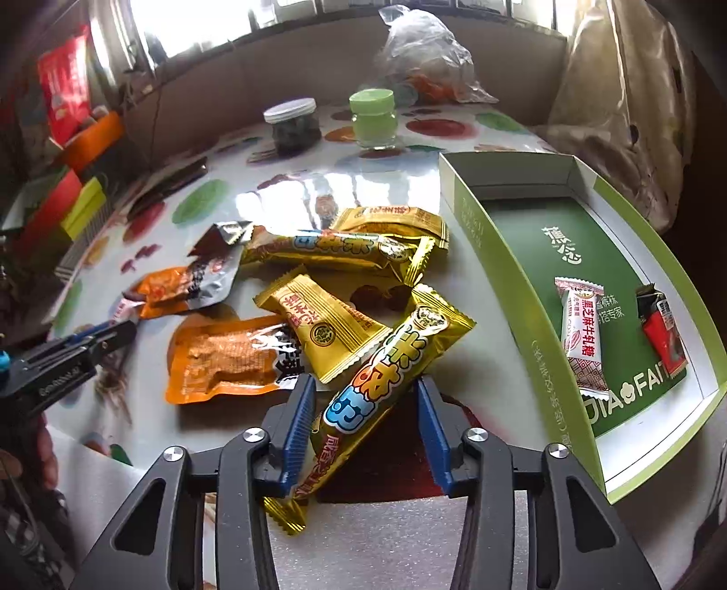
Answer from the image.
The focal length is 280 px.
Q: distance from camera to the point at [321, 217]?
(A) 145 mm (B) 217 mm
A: B
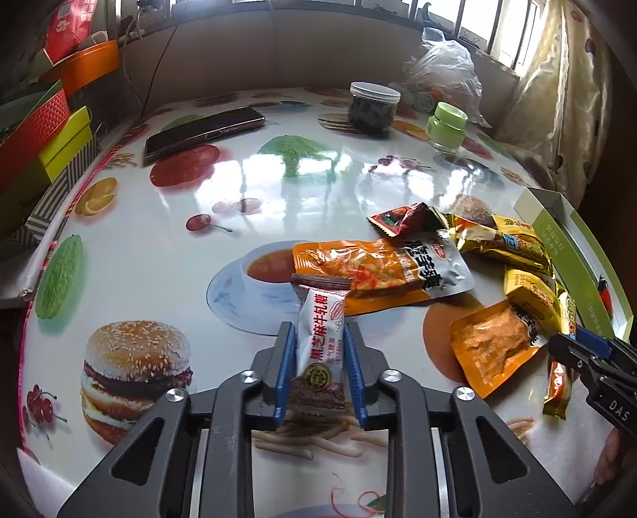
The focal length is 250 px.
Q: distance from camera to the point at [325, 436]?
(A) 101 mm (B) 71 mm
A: A
